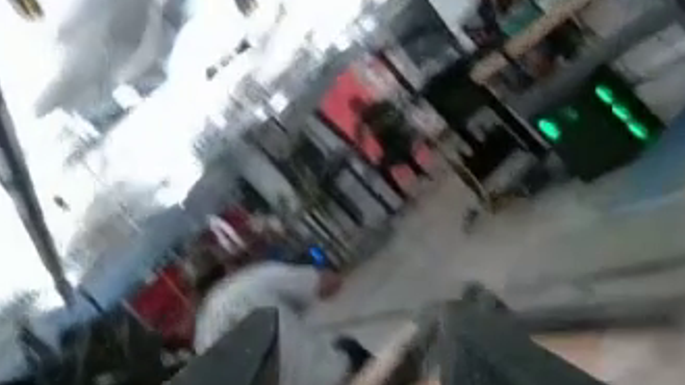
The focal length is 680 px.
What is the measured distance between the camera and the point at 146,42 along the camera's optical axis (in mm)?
4335

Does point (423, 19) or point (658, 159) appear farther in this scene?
point (423, 19)

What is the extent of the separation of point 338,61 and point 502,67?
3.869 ft

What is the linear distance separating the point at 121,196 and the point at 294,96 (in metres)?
1.334

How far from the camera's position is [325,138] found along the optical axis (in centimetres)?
462.6

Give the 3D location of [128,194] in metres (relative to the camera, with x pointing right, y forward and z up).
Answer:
(-1.428, 4.370, -0.014)

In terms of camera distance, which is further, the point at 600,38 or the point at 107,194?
the point at 107,194

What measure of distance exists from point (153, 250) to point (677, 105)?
3.166 metres

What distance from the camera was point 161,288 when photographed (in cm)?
439.0

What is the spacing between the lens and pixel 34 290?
414.9 centimetres

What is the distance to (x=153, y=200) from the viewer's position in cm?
440.6

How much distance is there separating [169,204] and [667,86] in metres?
2.997

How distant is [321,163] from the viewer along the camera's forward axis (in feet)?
15.226

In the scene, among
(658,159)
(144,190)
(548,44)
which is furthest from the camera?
(144,190)

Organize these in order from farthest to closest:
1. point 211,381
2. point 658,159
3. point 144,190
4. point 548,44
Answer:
1. point 144,190
2. point 548,44
3. point 658,159
4. point 211,381

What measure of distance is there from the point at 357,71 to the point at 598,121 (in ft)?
5.680

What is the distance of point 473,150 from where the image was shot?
168.19 inches

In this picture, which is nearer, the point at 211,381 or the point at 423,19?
the point at 211,381

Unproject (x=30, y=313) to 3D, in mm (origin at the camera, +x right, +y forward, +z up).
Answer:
(-1998, 4114, -771)

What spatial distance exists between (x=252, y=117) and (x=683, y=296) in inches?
164.53

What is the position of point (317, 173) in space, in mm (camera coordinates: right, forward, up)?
(-181, 4655, 126)

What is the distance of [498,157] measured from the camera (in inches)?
167.09

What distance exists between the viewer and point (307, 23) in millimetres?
4443
